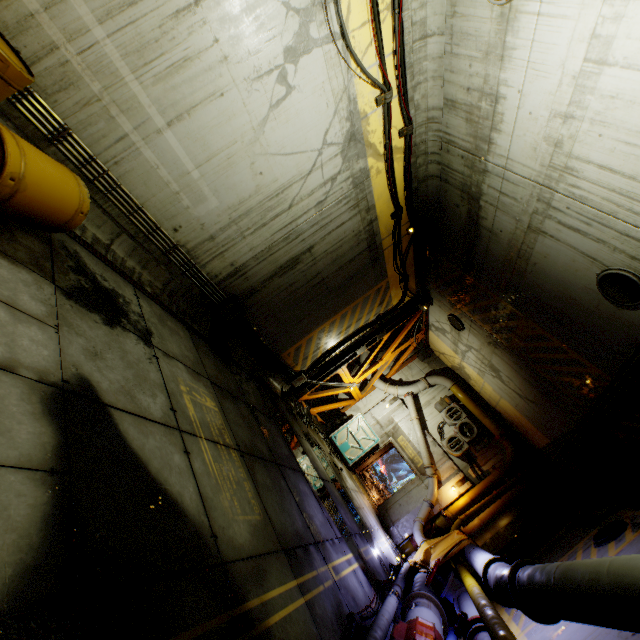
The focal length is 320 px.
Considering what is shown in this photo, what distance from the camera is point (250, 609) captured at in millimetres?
2934

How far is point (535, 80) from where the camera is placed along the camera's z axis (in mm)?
5027

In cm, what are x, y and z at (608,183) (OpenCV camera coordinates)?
(455, -215, 504)

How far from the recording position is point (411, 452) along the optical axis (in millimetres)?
15203

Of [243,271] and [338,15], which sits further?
[243,271]

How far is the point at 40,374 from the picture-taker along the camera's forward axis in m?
2.52

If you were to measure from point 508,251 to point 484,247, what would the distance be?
2.45ft

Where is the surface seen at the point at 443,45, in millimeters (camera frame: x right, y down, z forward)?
(2302, -5117, 5965)

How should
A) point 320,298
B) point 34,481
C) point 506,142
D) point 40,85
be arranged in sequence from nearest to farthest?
point 34,481 → point 40,85 → point 506,142 → point 320,298

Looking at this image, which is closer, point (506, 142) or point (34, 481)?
point (34, 481)

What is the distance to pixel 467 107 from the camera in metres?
6.35

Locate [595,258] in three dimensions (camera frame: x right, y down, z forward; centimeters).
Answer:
(517, -115, 600)

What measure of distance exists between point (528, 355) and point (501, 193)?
541 cm

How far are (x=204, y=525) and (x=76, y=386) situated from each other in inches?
69.6

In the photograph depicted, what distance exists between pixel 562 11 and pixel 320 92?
3.54 m

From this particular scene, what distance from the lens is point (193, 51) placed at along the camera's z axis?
4477mm

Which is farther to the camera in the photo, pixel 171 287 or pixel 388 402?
pixel 388 402

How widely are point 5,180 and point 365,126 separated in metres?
6.03

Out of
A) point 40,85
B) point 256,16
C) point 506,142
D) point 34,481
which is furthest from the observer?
point 506,142

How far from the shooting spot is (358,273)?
32.1 ft

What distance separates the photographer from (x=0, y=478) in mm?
1799

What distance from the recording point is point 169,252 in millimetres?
6160

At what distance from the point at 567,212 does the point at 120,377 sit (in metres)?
7.63
